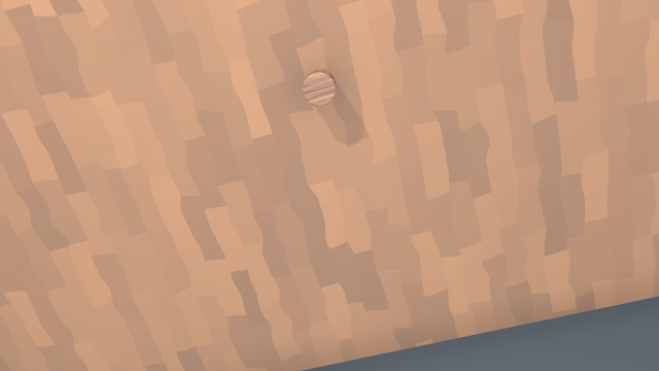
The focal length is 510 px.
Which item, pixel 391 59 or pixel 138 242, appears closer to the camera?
pixel 391 59

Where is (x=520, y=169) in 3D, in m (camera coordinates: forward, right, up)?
(0.442, 0.164, 0.014)

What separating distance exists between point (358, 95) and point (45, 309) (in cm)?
35.9

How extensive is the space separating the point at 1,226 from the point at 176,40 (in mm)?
235

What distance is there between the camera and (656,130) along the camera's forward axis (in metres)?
0.430

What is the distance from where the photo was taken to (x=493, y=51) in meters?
0.407

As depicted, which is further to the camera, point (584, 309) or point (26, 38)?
point (584, 309)

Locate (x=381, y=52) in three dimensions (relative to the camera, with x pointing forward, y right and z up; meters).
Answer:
(0.406, 0.041, 0.105)

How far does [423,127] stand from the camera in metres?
0.428

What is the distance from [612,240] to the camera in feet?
1.532

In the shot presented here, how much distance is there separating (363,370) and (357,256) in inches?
4.57

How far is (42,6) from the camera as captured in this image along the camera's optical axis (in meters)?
0.393

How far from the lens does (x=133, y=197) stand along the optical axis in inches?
17.69

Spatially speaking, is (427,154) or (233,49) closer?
(233,49)

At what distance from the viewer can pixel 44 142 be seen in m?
0.431

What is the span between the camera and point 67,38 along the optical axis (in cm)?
40.1

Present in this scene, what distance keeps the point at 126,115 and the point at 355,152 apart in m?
0.193
